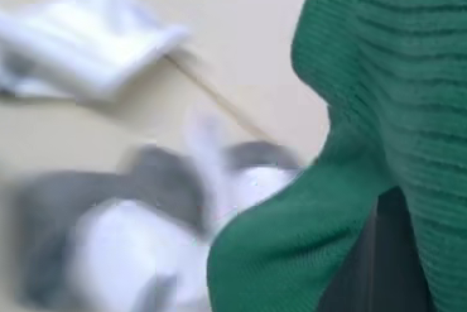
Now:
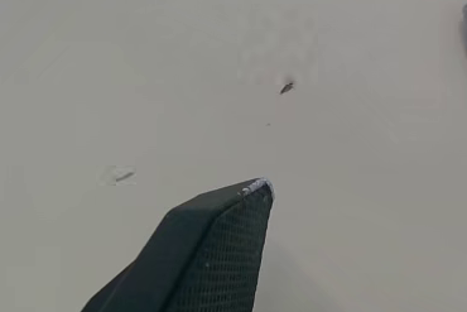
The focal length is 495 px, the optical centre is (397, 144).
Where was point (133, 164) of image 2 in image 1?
out of view
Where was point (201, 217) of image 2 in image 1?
on the gripper
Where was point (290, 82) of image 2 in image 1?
out of view
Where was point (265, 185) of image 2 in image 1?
out of view
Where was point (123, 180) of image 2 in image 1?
out of view
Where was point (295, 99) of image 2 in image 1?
out of view
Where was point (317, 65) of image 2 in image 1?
out of view
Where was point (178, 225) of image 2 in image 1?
on the gripper
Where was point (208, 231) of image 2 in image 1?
on the gripper
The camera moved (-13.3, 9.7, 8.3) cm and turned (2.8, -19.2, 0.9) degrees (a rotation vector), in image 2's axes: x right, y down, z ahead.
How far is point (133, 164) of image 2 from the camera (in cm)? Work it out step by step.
Same point in image 1: out of view, so can't triangulate
Estimated depth ≈ 13.9 cm
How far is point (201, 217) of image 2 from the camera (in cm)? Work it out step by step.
Same point in image 1: it moves with the camera, so can't triangulate
Estimated depth ≈ 7.5 cm
